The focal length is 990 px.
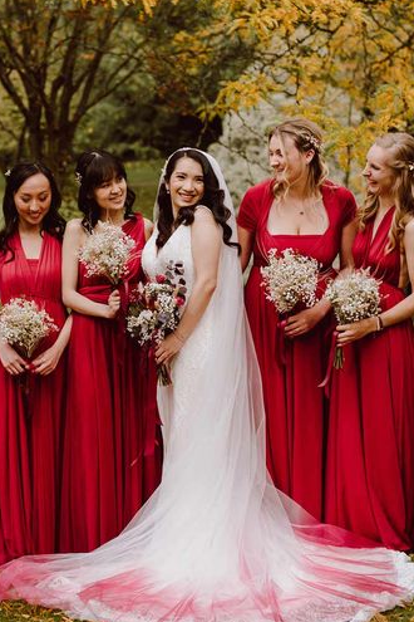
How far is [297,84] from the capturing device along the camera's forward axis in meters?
8.66

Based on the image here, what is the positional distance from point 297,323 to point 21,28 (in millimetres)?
6398

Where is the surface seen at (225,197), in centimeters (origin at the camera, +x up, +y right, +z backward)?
(61, 10, -538)

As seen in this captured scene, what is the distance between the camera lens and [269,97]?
30.1 ft

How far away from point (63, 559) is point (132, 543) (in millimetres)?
386

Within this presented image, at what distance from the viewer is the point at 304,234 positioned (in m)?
5.72

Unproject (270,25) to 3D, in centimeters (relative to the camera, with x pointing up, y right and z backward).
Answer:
(221, 49, -768)

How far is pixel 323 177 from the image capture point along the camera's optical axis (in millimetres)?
5765

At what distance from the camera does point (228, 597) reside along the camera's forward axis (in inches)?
185

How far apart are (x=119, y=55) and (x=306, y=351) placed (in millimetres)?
5739

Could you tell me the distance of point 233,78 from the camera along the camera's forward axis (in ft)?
35.7

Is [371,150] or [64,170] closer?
[371,150]

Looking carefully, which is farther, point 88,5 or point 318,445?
point 88,5

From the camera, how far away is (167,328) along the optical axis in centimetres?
522

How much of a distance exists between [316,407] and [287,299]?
2.36ft

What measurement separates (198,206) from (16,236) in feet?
3.85

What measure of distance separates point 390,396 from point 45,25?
23.2 ft

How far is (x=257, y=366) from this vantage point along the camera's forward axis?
5.51 metres

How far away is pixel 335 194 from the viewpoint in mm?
5805

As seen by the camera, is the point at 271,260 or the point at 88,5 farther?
the point at 88,5

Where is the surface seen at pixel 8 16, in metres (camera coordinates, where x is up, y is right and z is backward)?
(3.25, -2.20, -10.98)
